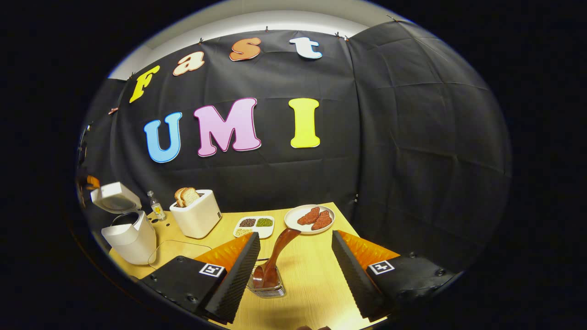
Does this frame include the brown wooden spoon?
Yes.

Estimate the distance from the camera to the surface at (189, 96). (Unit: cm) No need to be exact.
56

